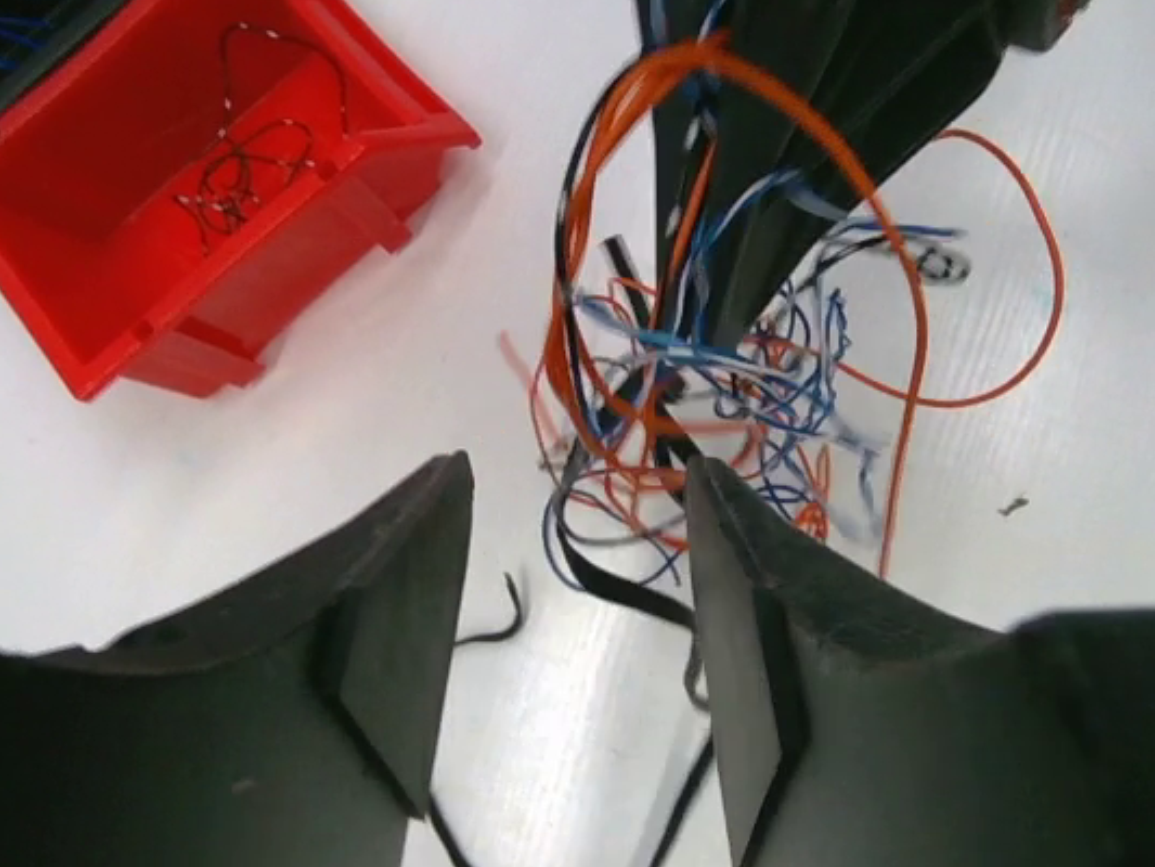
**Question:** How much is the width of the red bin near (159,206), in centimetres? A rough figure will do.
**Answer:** 18

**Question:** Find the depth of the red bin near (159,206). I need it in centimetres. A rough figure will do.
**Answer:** 40

